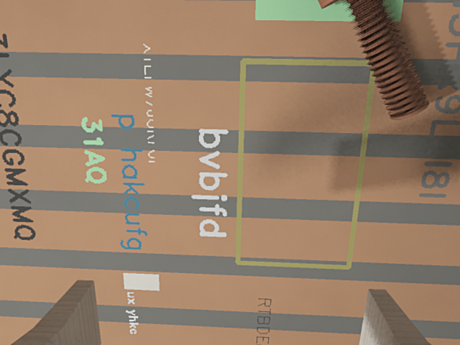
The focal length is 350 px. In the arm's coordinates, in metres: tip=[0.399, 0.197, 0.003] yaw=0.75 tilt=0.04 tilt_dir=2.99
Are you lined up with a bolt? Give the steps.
Bolt: at (387, 57)
Spot straight below the gripper: (238, 200)
Offset right in the image ~ 0.057 m
Offset up in the image ~ 0.069 m
Image right, in the arm's axes = (cos(yaw), sin(yaw)) = (cos(0.75), sin(0.75)) = (0.732, 0.682)
Image up, in the arm's axes = (-sin(yaw), cos(yaw)) = (-0.682, 0.732)
Move = offset right * image right + offset up * image up = 0.057 * (0.732, 0.682) + 0.069 * (-0.682, 0.732) = (-0.005, 0.089) m
Target = tip + move = (0.399, 0.197) + (-0.005, 0.089) = (0.394, 0.286) m
Length of the move = sqrt((-0.005)**2 + 0.089**2) = 0.089 m
Lined up (within 0.02 m)? 0.089 >= 0.02, so no
